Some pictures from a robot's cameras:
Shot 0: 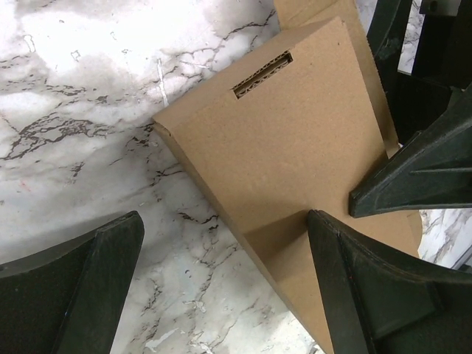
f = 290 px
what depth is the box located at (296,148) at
0.135 metres
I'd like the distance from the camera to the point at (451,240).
0.416 metres
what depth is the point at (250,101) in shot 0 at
0.120 metres
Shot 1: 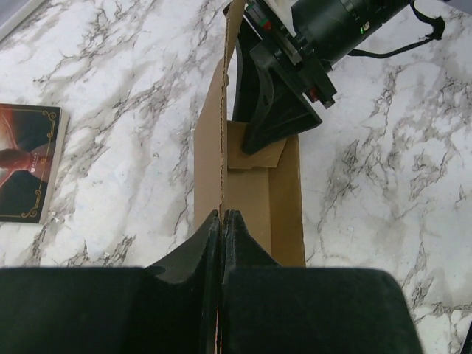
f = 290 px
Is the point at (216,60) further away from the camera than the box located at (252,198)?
Yes
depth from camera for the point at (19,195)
0.338 metres
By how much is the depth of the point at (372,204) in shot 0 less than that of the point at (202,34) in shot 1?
0.271 metres
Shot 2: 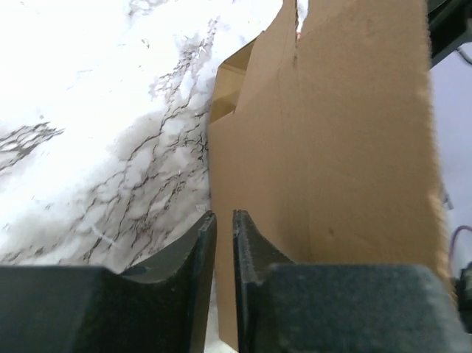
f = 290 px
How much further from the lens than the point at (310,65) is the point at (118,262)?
0.074 metres
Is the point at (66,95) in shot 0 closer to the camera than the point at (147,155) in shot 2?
Yes
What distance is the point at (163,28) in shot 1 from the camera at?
0.425 metres
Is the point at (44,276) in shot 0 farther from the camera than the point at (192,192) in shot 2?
No
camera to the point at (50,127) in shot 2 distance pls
0.185 metres
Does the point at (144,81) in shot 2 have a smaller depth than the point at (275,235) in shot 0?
No
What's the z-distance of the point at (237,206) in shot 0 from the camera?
0.132 metres
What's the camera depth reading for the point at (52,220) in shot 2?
0.177 metres
